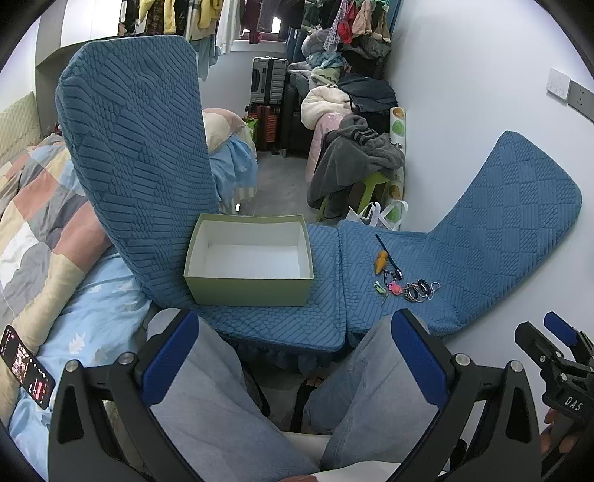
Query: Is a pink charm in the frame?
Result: Yes.
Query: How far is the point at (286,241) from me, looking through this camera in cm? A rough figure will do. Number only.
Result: 58
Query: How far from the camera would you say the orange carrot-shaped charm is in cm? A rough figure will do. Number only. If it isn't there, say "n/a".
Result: 58
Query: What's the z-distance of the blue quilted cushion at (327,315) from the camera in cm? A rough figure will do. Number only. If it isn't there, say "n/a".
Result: 47
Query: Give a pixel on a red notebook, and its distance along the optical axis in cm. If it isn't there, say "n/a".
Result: n/a
